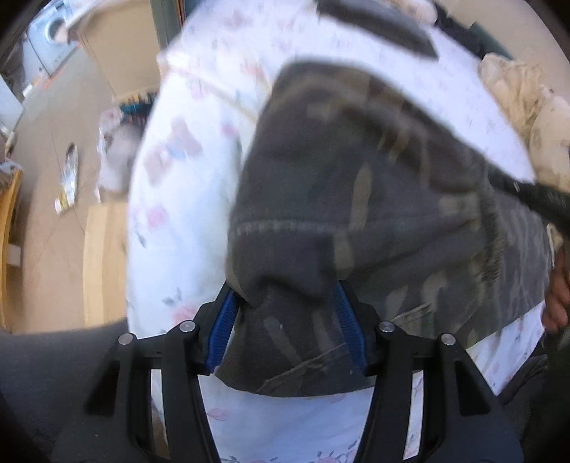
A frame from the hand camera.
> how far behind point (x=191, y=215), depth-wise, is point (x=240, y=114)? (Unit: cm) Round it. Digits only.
4
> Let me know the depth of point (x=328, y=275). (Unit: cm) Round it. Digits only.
13
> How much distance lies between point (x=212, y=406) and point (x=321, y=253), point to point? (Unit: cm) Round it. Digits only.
14
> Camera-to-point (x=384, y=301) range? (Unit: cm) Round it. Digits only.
14
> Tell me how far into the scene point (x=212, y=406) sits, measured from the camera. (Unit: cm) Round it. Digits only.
12
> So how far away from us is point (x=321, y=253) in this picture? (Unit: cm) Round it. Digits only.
12
